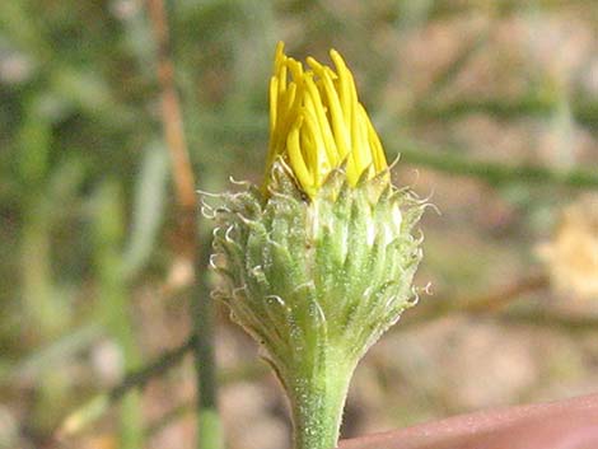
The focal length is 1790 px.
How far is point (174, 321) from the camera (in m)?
0.172
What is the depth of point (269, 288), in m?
0.089
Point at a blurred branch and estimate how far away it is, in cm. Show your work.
Position in the image: (475, 302)
Edges: (395, 327), (547, 281)
Apparent size = √((547 − 395)² + (327 − 281)²) = 159 px
True size ≈ 1.2 cm
Depth = focal length × true size / apparent size = 1790 × 1.2 / 159 = 13.5 cm
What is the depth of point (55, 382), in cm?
15.7
